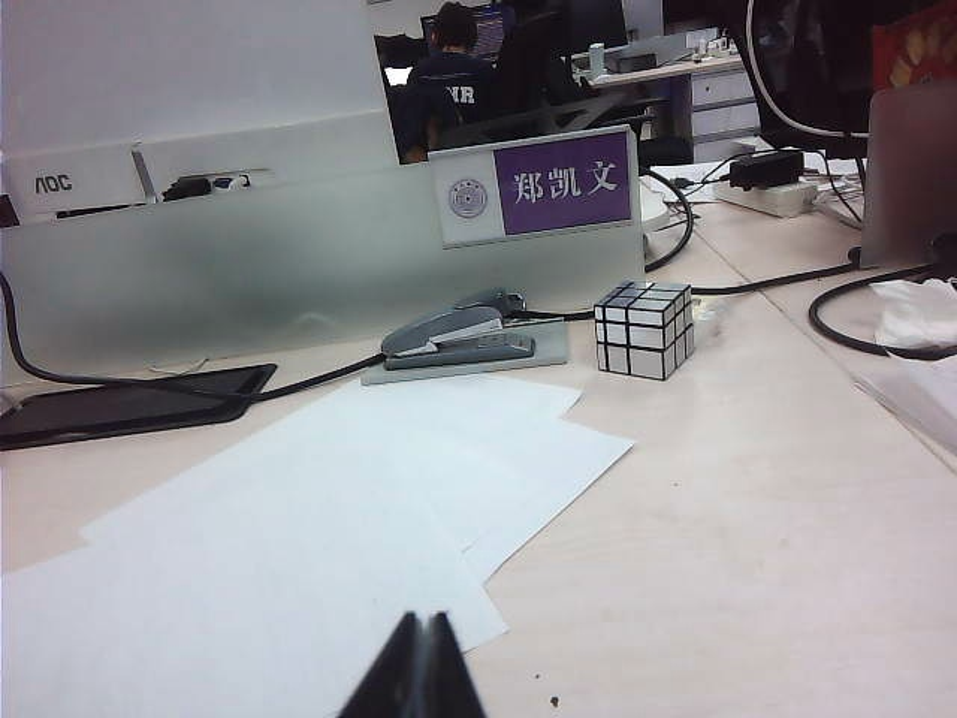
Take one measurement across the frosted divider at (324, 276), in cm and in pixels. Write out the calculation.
Physical size ≈ 15.8 cm
Edge pixels: (312, 184), (333, 339)
Size in the image = √((333 - 312)² + (339 - 184)²) = 156 px
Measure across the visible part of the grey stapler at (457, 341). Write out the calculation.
Physical size ≈ 5.0 cm
Edge pixels: (454, 305), (459, 362)
Size in the image = √((459 - 454)² + (362 - 305)²) = 57 px
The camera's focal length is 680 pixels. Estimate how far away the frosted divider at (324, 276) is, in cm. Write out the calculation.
Depth = focal length × physical size / size in the image = 680 × 15.8 / 156 = 68.9 cm
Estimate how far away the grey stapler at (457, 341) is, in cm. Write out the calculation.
Depth = focal length × physical size / size in the image = 680 × 5.0 / 57 = 59.6 cm
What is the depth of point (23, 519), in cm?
47.9
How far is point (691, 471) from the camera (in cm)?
40.8
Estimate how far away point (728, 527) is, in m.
0.359
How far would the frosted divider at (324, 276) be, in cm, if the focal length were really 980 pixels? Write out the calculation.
Depth = focal length × physical size / size in the image = 980 × 15.8 / 156 = 99.3 cm
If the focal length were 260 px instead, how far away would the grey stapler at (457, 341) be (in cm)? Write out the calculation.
Depth = focal length × physical size / size in the image = 260 × 5.0 / 57 = 22.8 cm
